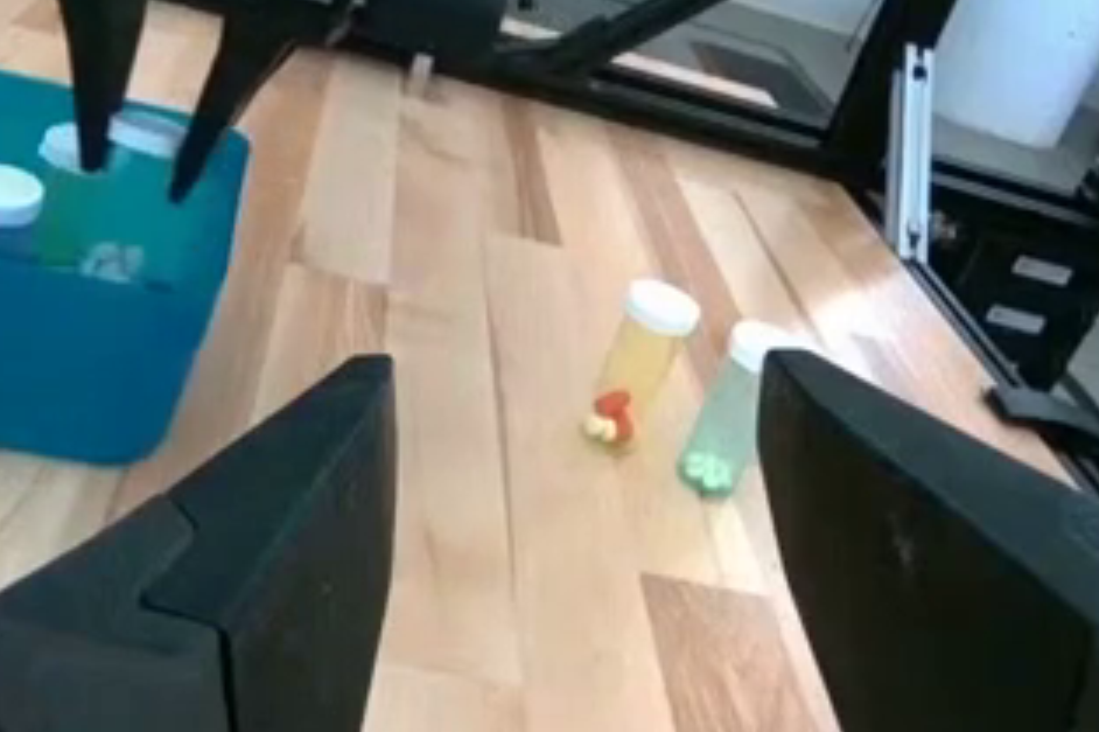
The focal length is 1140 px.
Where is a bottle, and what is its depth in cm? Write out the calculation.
Location: (663, 306)
Edges: (596, 440), (672, 287)
Apparent size = sqrt((672 - 596)^2 + (440 - 287)^2) = 171 px
Actual size ≈ 6.5 cm
Depth = focal length * actual size / apparent size = 1140 * 6.5 / 171 = 43.3 cm
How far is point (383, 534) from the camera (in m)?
0.098
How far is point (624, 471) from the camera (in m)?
0.420
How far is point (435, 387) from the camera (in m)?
0.432
